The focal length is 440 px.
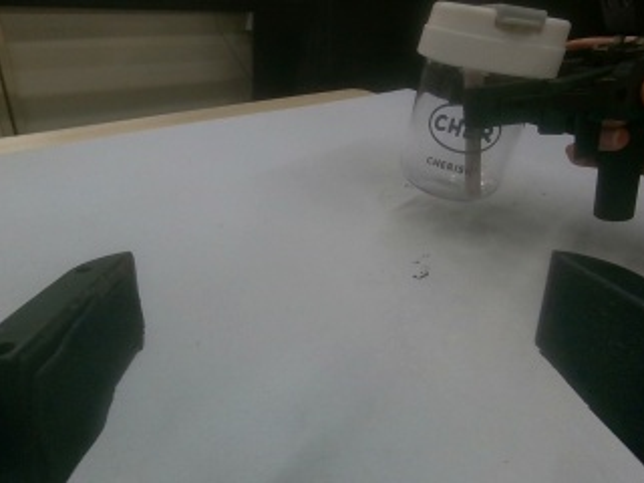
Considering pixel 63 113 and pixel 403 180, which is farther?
pixel 63 113

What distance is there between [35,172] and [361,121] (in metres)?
0.349

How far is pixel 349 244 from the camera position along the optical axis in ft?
0.945

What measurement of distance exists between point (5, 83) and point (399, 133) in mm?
1299

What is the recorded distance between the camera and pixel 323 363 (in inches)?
7.76

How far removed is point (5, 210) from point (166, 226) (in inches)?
4.15

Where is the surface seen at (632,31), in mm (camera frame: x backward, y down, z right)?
(-255, -119, 175)

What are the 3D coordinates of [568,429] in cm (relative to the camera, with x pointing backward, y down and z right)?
(-18.4, 7.7, 10.1)

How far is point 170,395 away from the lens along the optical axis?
171 mm

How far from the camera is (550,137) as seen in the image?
56.1cm

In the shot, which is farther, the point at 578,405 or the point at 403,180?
the point at 403,180

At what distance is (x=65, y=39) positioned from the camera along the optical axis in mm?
1300

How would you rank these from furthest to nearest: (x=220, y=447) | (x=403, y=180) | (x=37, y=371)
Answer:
1. (x=403, y=180)
2. (x=220, y=447)
3. (x=37, y=371)

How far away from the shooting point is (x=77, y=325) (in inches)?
2.64

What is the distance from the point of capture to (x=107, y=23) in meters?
1.369

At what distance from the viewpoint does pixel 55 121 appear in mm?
1378

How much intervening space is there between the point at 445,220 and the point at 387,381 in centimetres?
17.3

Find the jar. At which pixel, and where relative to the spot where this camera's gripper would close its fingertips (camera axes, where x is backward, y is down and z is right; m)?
[463, 129], offset (-0.157, -0.076, 0.083)
